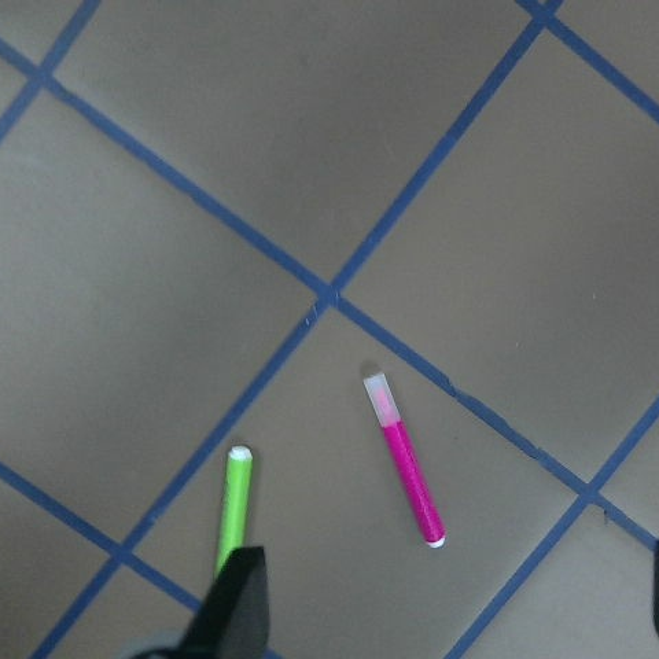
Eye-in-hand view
What's the fingertip-to-target distance if the target is the pink pen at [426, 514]?
[a] 5.7 inches
[b] 11.9 inches
[c] 8.3 inches
[d] 4.0 inches
=> b
